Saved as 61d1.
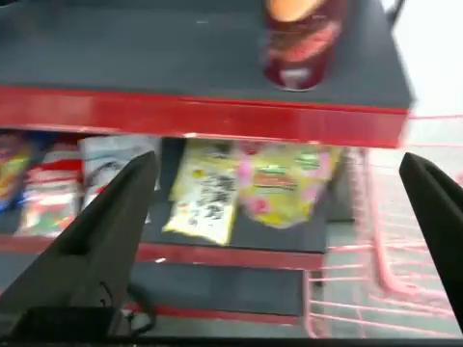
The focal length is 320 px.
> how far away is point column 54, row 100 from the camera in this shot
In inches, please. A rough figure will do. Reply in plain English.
Roughly 12 inches from the viewpoint.
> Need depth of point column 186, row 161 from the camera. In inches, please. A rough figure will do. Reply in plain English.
Estimated at 29 inches.
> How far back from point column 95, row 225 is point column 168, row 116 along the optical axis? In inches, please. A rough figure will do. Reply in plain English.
8 inches, approximately.
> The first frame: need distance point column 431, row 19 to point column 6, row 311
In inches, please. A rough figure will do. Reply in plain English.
Estimated: 96 inches.
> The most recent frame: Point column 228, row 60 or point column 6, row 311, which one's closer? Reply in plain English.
Closer: point column 6, row 311
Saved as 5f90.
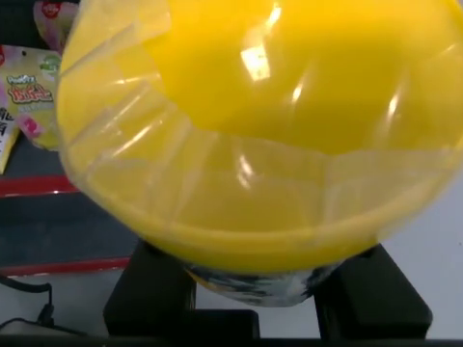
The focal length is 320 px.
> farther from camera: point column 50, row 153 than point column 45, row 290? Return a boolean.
false
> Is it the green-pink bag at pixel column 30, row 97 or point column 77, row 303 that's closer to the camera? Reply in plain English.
the green-pink bag at pixel column 30, row 97
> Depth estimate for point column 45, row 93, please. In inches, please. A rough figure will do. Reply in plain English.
Roughly 21 inches.
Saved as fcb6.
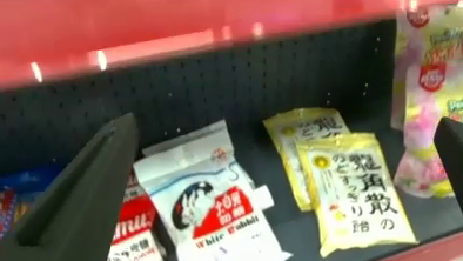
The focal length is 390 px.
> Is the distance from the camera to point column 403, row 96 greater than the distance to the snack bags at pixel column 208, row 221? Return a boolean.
true
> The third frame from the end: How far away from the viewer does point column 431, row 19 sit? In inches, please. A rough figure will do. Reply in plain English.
I'd say 74 inches.
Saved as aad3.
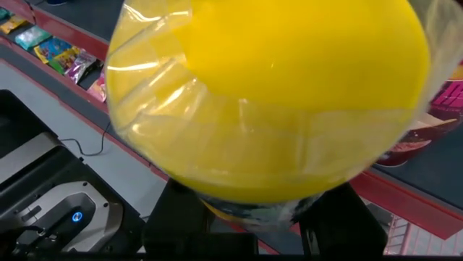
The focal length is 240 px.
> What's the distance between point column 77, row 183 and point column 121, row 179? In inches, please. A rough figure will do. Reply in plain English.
I'd say 39 inches.
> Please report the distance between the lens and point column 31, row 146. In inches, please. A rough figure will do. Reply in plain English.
Somewhere near 17 inches.
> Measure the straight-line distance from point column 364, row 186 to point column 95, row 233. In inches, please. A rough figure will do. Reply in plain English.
I'd say 15 inches.
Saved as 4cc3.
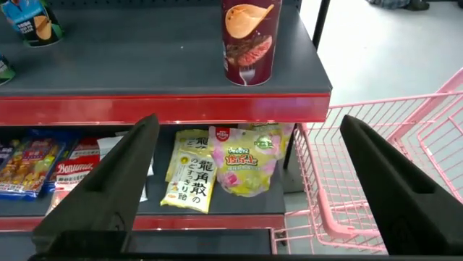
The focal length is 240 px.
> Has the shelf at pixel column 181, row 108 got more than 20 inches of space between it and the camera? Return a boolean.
false
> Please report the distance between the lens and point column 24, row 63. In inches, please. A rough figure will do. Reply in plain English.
Roughly 15 inches.
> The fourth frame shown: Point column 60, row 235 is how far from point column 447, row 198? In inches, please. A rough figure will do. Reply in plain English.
My estimate is 21 inches.
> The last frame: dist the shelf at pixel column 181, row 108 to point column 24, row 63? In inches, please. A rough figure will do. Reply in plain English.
approx 11 inches
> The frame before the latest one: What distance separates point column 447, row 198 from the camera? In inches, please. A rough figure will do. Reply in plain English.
Approximately 10 inches.
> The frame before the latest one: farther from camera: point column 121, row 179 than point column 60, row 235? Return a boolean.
true
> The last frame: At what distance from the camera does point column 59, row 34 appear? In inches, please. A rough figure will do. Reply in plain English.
I'd say 16 inches.
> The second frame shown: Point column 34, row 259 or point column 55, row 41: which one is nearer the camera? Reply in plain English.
Point column 55, row 41, I think.
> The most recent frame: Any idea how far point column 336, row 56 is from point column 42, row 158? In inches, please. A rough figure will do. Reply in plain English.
Best guess: 82 inches.
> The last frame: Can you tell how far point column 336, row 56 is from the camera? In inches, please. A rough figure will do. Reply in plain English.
Approximately 79 inches.
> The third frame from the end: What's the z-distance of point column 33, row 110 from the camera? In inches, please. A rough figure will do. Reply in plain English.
Roughly 21 inches.
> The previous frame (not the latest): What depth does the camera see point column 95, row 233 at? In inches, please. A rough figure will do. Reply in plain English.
It's roughly 14 inches from the lens.
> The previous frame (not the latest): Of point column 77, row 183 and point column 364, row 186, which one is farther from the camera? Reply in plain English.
Point column 77, row 183 lies farther out.
